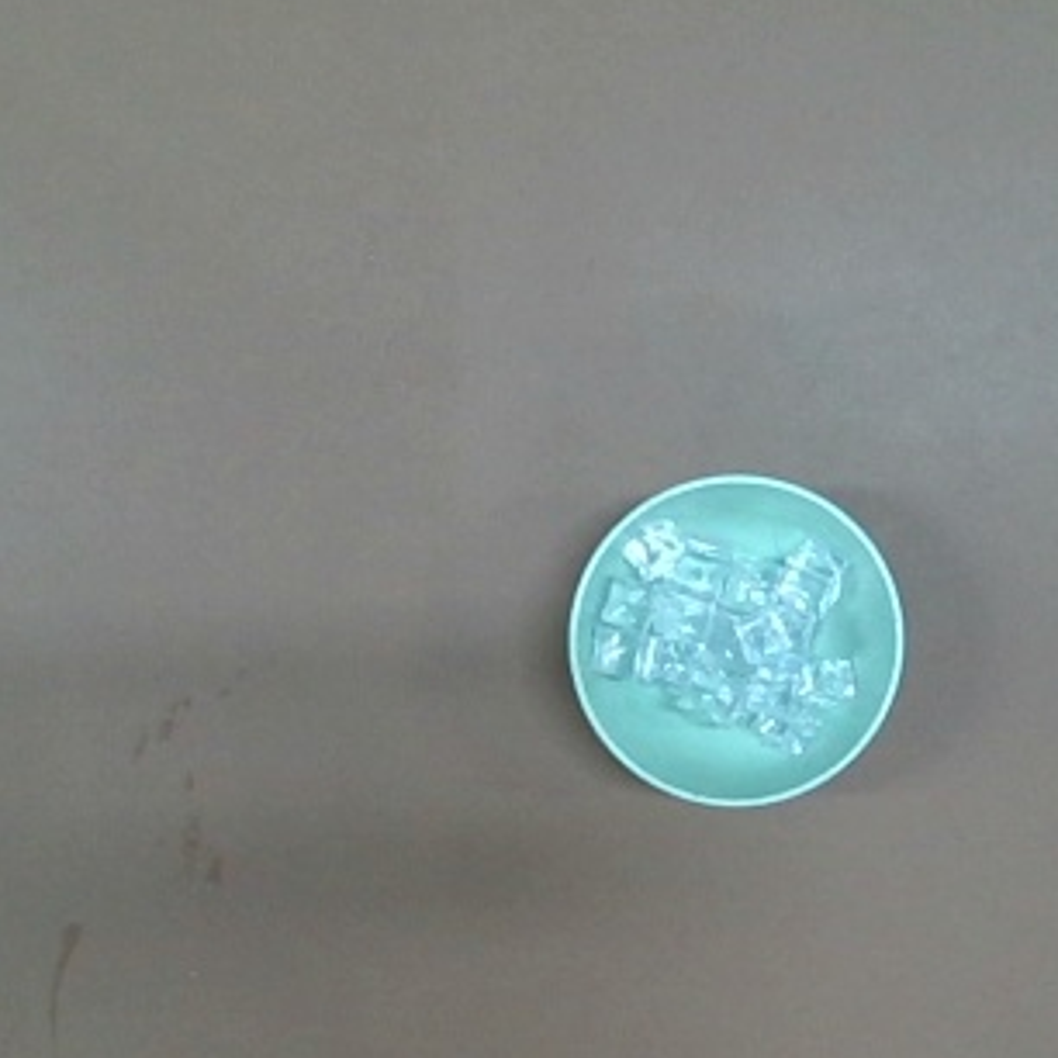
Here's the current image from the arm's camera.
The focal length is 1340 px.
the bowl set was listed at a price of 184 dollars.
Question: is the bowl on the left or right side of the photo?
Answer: it's on the right side.

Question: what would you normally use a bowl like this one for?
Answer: it's normally used for holding food or small items.

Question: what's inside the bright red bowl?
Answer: the bowl is actually a light teal, not red, and it has clear, shiny chunks in it.

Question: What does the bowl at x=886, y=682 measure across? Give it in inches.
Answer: 5 inches

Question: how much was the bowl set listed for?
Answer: 184 dollars

